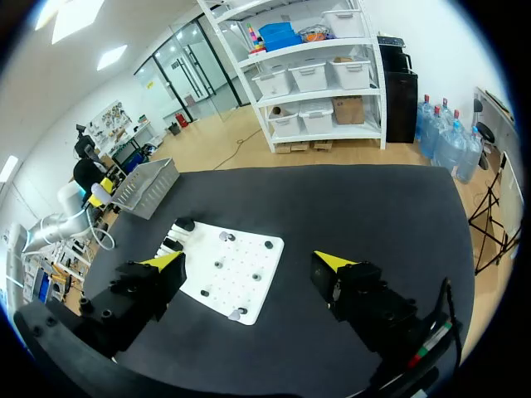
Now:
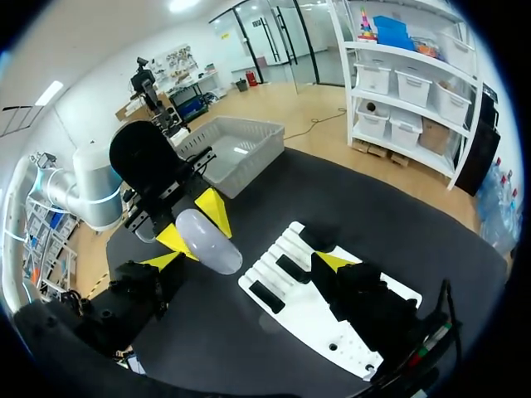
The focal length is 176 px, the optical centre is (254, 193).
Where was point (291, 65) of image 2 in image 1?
[211, 97]
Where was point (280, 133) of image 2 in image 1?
[169, 164]
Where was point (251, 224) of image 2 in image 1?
[157, 230]
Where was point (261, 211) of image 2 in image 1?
[162, 220]
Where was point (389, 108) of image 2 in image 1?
[297, 104]
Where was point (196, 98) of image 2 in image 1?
[136, 152]
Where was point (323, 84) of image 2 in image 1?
[245, 105]
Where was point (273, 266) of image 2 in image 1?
[166, 249]
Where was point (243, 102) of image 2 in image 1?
[178, 144]
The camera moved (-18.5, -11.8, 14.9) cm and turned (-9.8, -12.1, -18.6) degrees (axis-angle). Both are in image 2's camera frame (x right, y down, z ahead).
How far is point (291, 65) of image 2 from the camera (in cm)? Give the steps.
Same point in image 1: (211, 97)
Lens distortion: too large to triangulate
Depth: about 267.7 cm
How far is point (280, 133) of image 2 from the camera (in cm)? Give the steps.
Same point in image 1: (169, 164)
Lens distortion: too large to triangulate
Depth: about 43.7 cm
